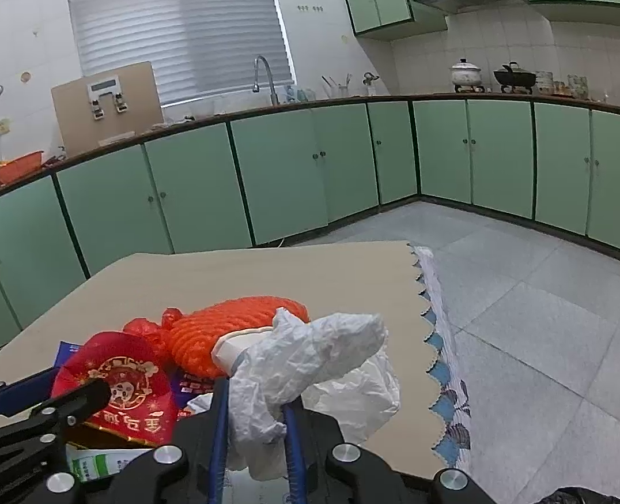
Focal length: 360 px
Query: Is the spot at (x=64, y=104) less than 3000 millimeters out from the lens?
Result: yep
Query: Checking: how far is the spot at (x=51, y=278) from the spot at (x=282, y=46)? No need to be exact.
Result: 2150 millimeters
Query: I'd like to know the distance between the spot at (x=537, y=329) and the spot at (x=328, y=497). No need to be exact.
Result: 1273 millimeters
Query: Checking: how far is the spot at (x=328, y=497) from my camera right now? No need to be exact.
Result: 62 millimeters
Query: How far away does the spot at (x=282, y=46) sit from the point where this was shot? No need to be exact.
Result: 2291 millimeters
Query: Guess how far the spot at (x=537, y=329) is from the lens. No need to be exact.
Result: 1032 millimeters
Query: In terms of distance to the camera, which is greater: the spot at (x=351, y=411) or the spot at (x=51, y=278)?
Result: the spot at (x=51, y=278)
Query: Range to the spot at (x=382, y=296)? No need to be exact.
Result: 372 millimeters
